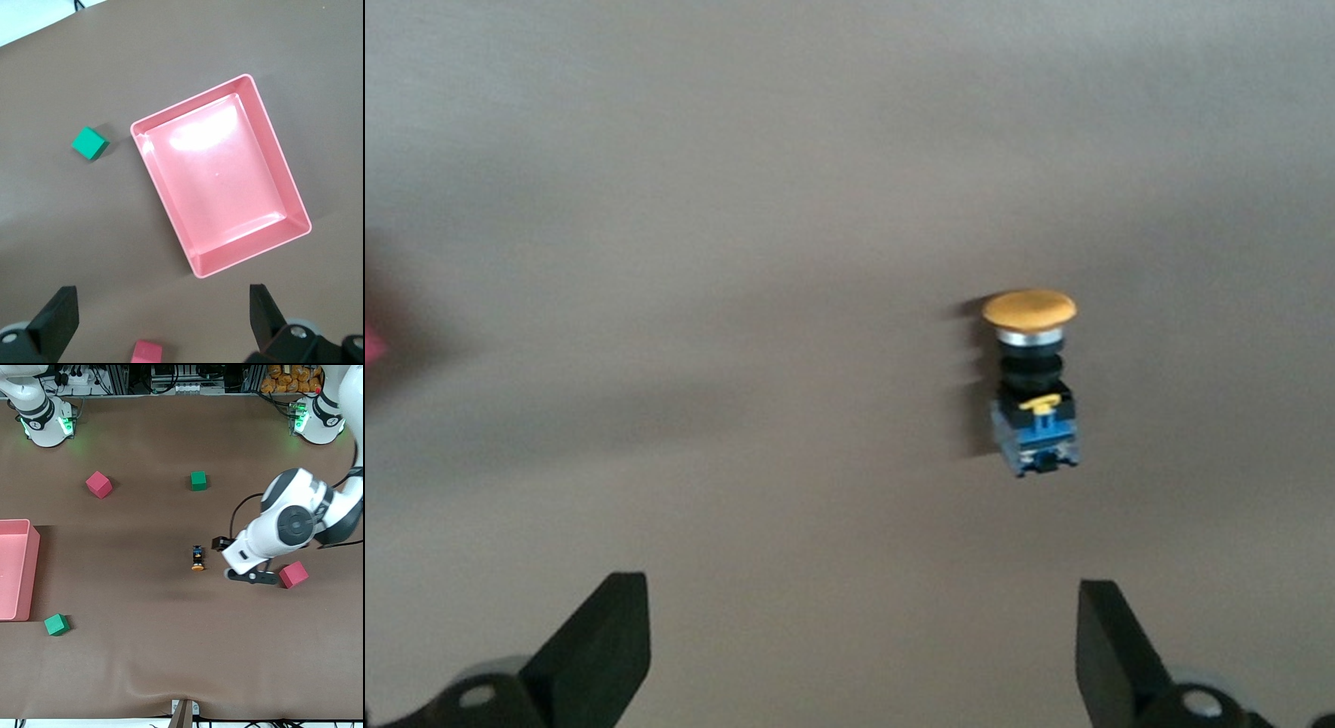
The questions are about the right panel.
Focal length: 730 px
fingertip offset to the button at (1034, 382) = Right by 64 millimeters, up by 32 millimeters and forward by 155 millimeters.
